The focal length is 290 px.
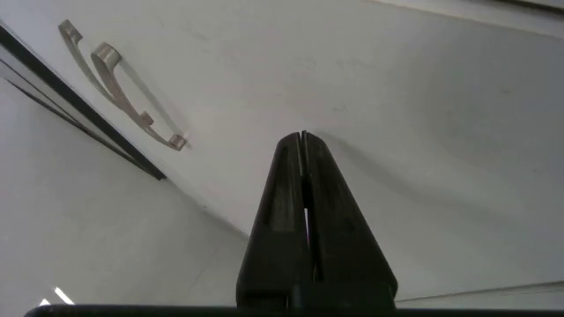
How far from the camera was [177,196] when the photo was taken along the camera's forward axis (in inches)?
34.05

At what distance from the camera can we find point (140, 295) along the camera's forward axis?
2.493ft

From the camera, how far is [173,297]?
745mm

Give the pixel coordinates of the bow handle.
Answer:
(122,97)

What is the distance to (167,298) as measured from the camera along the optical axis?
0.75m

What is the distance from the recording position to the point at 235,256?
0.77 m
